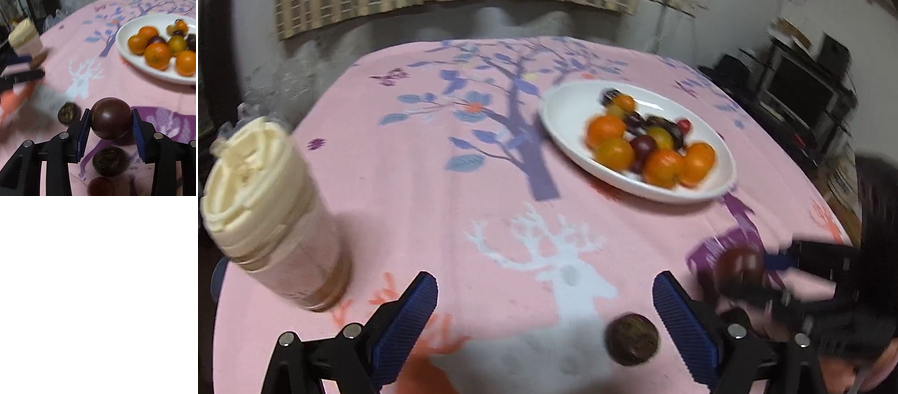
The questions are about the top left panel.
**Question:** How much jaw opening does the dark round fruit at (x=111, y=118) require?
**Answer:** 3.7 centimetres

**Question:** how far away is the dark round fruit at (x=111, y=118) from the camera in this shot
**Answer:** 9.7 centimetres

